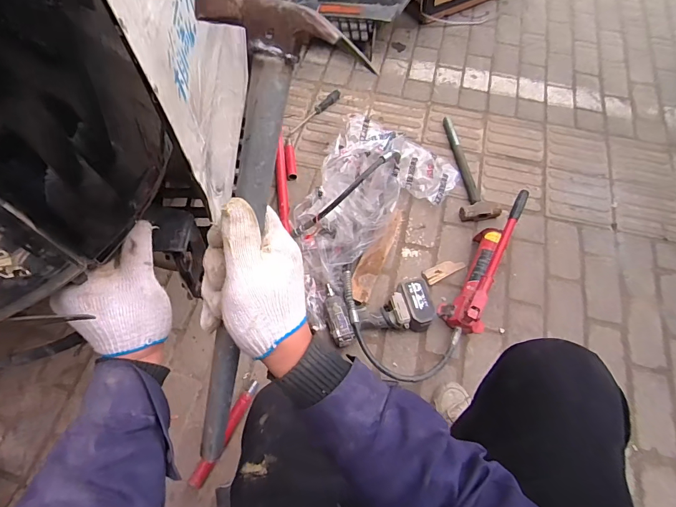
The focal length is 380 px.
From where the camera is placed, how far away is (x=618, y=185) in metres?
1.205

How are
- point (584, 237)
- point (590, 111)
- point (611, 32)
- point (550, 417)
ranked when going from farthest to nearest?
point (611, 32), point (590, 111), point (584, 237), point (550, 417)

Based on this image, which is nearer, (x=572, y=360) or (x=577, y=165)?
(x=572, y=360)

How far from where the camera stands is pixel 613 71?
1507 mm

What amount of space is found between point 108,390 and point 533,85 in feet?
5.278

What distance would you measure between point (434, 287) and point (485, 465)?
71.4 cm

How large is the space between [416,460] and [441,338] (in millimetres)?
646

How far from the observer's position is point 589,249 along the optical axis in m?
1.095

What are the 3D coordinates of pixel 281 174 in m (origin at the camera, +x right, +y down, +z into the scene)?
(-0.173, -0.241, 1.178)

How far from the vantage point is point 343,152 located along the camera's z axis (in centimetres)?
110.6

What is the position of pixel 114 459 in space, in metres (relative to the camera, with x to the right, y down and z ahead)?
(-0.190, 0.175, 0.317)

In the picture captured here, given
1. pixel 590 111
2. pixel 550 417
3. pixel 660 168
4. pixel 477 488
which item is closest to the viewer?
pixel 477 488

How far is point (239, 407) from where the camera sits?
851mm

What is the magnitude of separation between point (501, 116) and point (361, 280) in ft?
2.702

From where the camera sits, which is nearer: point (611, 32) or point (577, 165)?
point (577, 165)

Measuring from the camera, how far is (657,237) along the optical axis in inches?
44.29

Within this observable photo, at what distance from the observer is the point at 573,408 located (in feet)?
1.346

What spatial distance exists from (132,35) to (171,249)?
0.214 m

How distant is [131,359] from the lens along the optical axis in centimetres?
35.7

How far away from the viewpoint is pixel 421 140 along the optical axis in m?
1.291

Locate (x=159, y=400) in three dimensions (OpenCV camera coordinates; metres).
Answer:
(-0.172, 0.142, 0.363)

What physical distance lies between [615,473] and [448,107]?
3.990 feet

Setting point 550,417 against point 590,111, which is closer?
point 550,417
